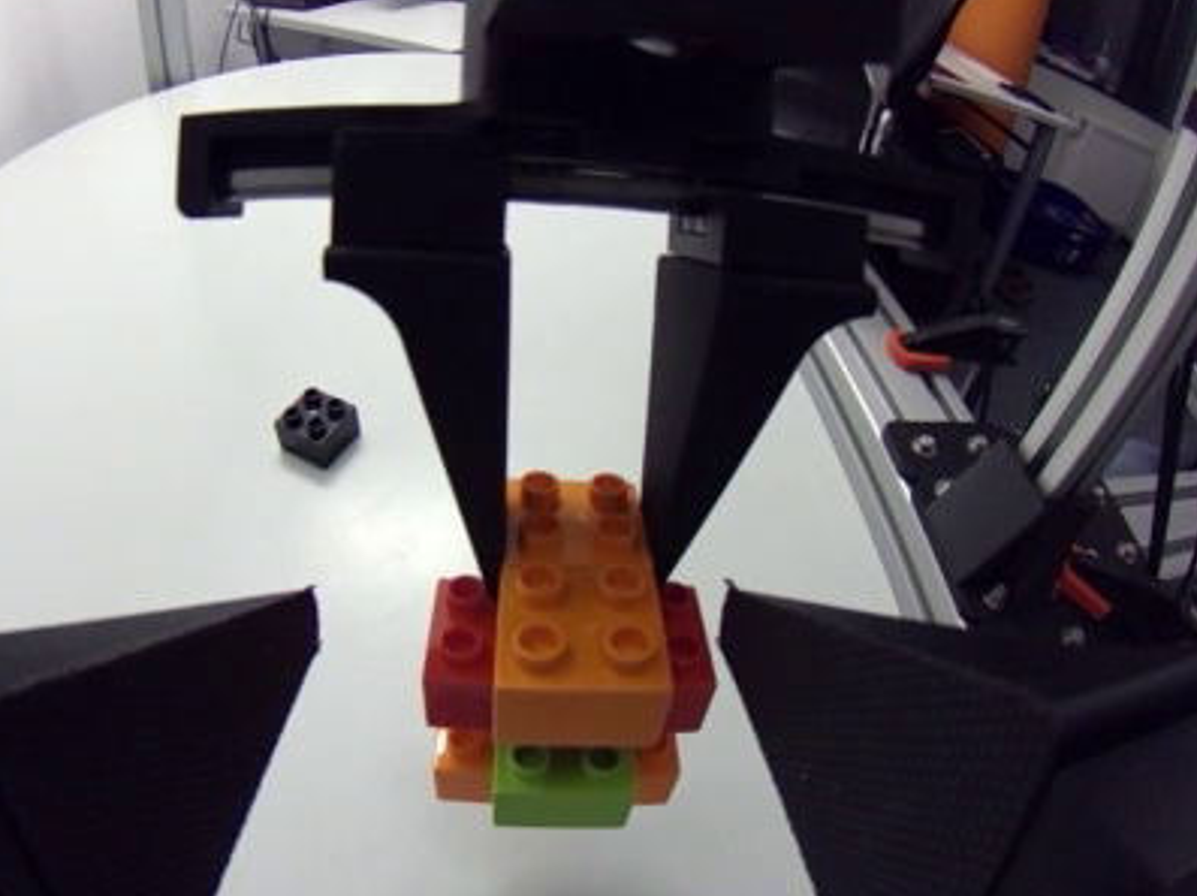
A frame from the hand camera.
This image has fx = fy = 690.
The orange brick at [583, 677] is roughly 31 millimeters across.
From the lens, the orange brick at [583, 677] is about 113 millimeters away.
